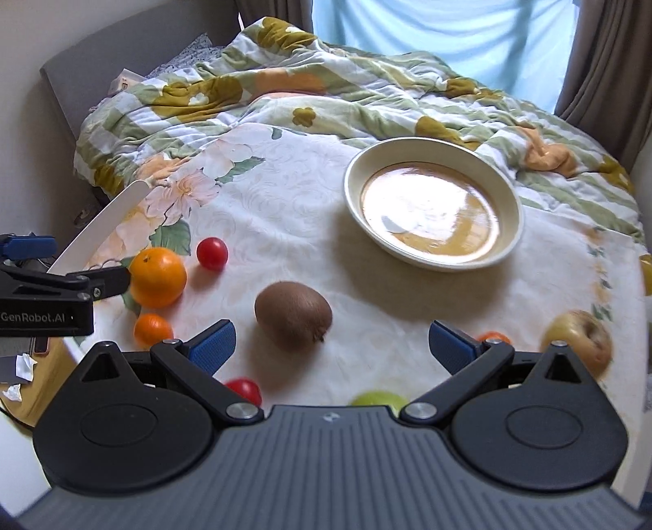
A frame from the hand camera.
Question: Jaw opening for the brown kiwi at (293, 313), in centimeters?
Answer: 5.7 centimeters

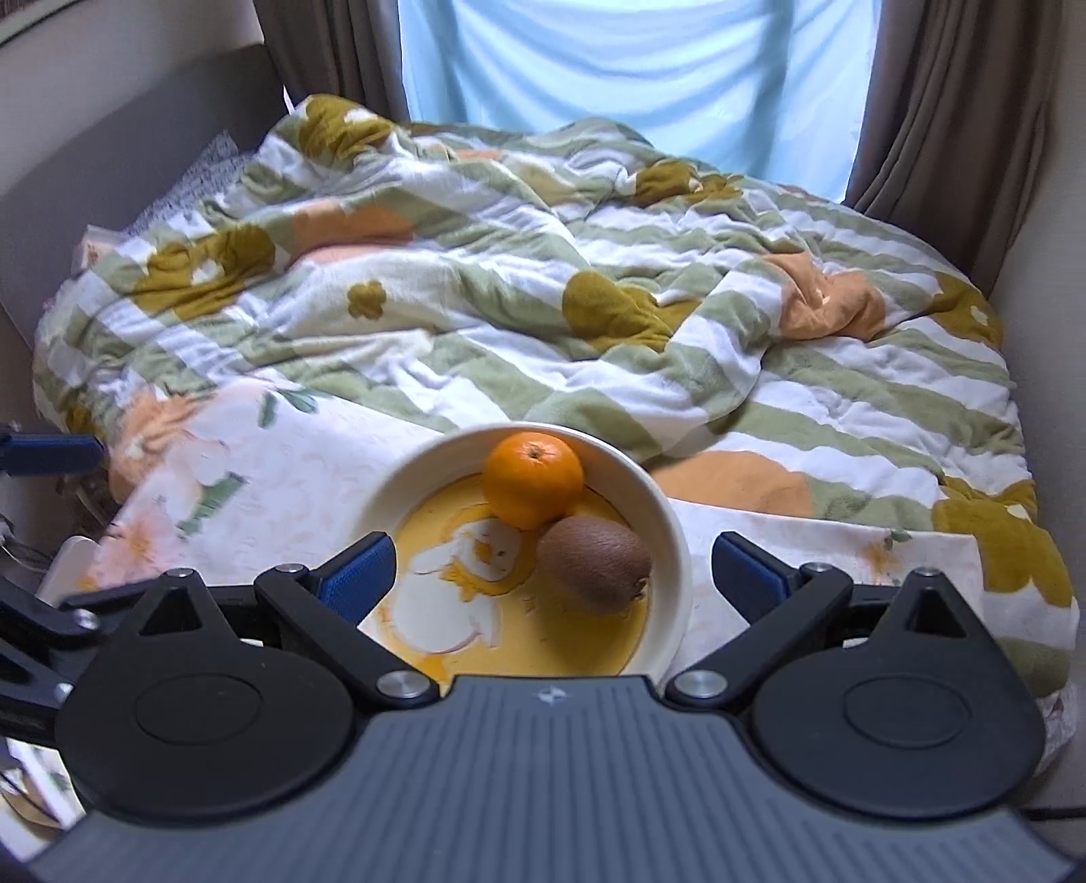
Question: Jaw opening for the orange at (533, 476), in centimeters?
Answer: 5.6 centimeters

